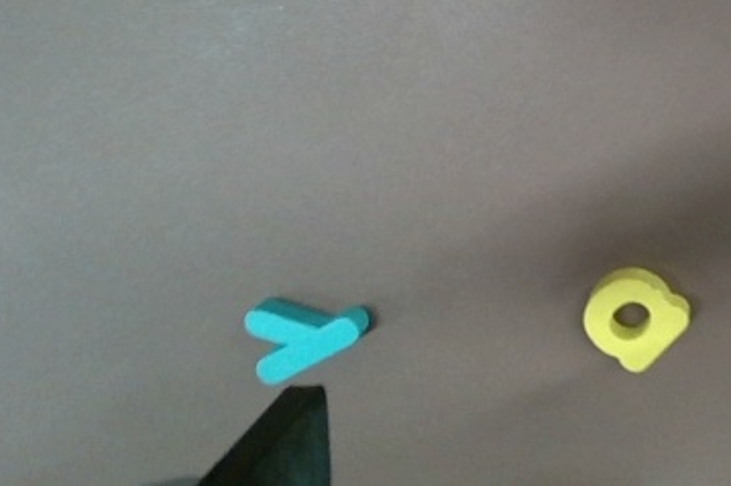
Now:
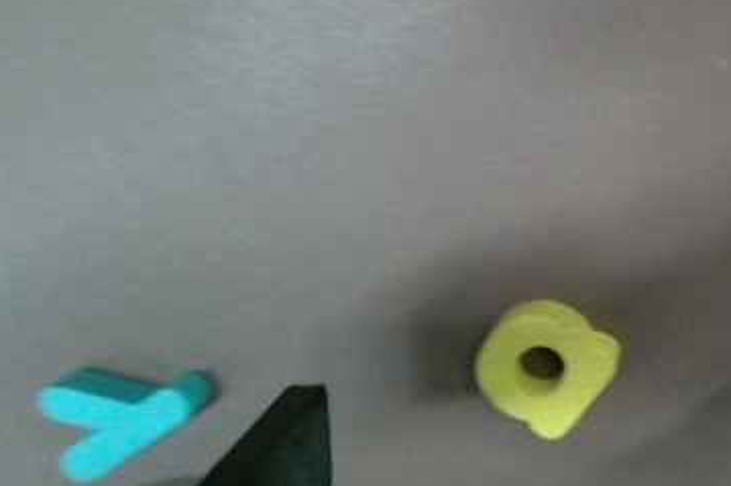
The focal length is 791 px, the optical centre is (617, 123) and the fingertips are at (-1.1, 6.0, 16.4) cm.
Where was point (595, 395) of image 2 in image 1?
[672, 340]
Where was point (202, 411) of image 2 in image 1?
[364, 336]
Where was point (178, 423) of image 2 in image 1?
[347, 344]
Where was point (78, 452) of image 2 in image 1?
[269, 361]
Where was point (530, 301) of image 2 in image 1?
[625, 267]
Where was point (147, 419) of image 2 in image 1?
[323, 340]
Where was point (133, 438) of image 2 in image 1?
[314, 352]
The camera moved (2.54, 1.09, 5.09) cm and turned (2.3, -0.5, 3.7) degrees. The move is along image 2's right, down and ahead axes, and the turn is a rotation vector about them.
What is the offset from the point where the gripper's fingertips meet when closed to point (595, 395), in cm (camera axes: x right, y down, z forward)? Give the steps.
In image 1: (672, 340)
Lens distortion: small
Corrected for the turn = (672, 340) rotated by (-2.3, 0.5, -3.7) degrees = (695, 370)
Disparity in x = 695 - 595 = 100 px
Pixels from centre = 695 - 617 = 78 px
Depth = (focal length × move right - pixels from centre × move ahead) / disparity = (791 × 2.54 - 78 × 5.09) / 100 = (2009.14 - 397.02) / 100 = 1612.12 / 100 = 16.1 cm
Right of the camera = (x - centre x) × depth / focal length = (595 - 617) × 16.1 / 791 = -0.4 cm
Down from the camera = (y - centre y) × depth / focal length = (395 - 123) × 16.1 / 791 = 5.5 cm
Offset = (right, down, depth) - fingertips = (-0.4, 5.5, 16.1) - (-1.1, 6.0, 16.4) = (0.7, -0.5, -0.3) cm
Would the fingertips close on that exact spot? yes
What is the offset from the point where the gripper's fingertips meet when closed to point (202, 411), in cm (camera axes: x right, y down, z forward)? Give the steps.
In image 1: (364, 336)
Lens distortion: small
Corrected for the turn = (364, 336) rotated by (-2.3, 0.5, -3.7) degrees = (384, 386)
Disparity in x = 384 - 202 = 182 px
Pixels from centre = 384 - 617 = -233 px
Depth = (focal length × move right - pixels from centre × move ahead) / disparity = (791 × 2.54 - (-233) × 5.09) / 182 = (2009.14 - (-1185.97)) / 182 = 3195.11 / 182 = 17.6 cm
Right of the camera ≈ -9.4 cm
Down from the camera ≈ 6.5 cm
Offset = (right, down, depth) - fingertips = (-9.4, 6.5, 17.6) - (-1.1, 6.0, 16.4) = (-8.3, 0.5, 1.2) cm
Would the fingertips close on that exact spot? no
